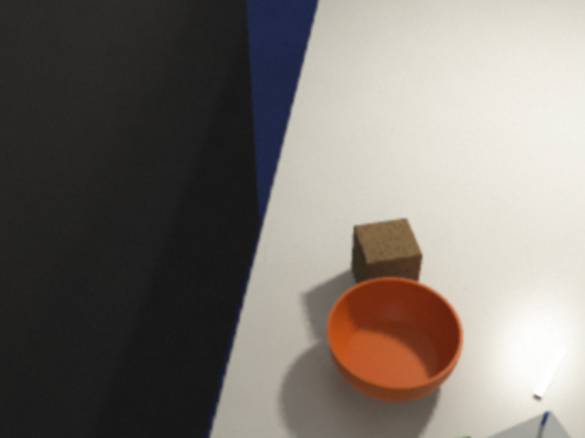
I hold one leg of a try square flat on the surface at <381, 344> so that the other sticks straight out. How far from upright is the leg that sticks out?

0°

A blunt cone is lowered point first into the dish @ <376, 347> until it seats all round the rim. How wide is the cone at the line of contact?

128 millimeters

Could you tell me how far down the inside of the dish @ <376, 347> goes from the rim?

46 millimeters

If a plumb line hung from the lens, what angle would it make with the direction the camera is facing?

46°

